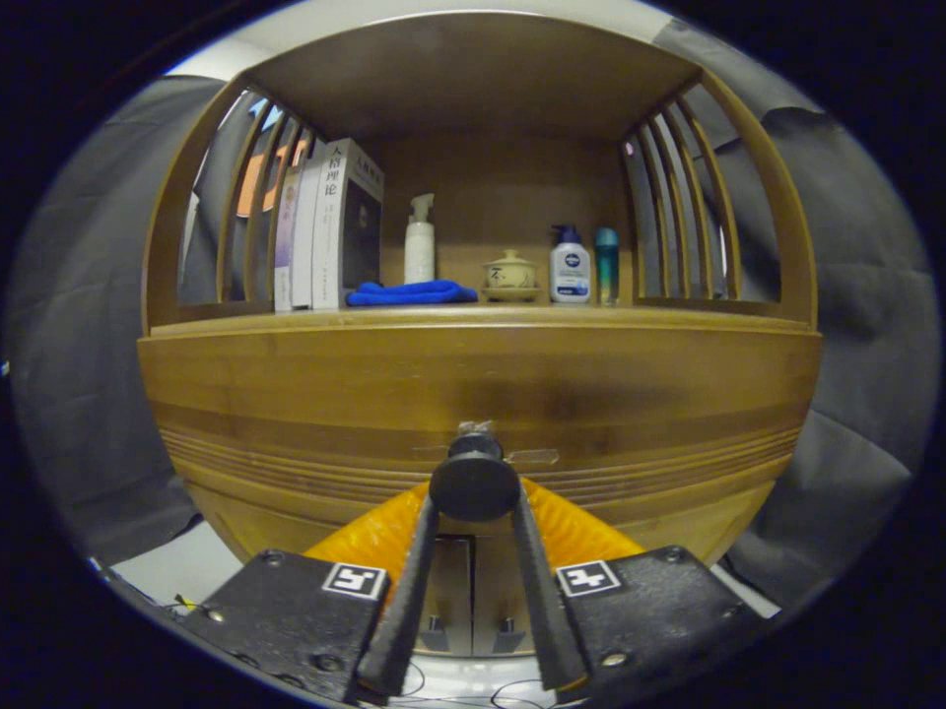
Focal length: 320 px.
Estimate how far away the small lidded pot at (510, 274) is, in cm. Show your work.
Actual size ≈ 7.0 cm
Edge pixels: (485, 276), (536, 276)
Size in pixels = 536 - 485 = 51 px
Depth = focal length * actual size / size in pixels = 320 * 7.0 / 51 = 43.9 cm
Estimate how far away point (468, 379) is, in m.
0.148
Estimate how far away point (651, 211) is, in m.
0.398
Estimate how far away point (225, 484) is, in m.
0.165
